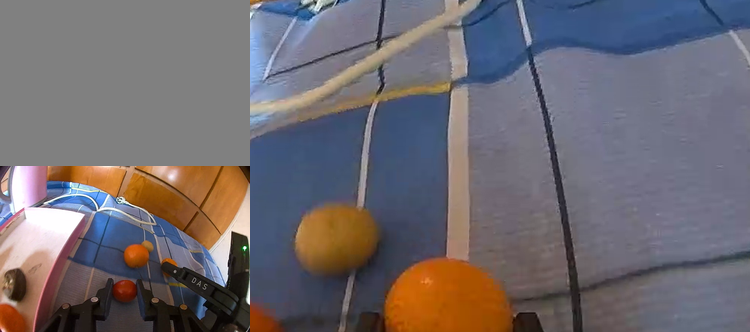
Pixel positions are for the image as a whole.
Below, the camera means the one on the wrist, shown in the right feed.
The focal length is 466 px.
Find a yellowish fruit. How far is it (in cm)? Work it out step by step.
Pixel: (337, 237)
Edges: (294, 239), (380, 239)
Apparent size = 380 - 294 = 86 px
True size ≈ 3.0 cm
Distance from the camera = focal length · true size / apparent size = 466 · 3.0 / 86 = 16.3 cm
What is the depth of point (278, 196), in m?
0.196
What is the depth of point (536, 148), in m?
0.167
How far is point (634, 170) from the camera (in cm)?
14.6
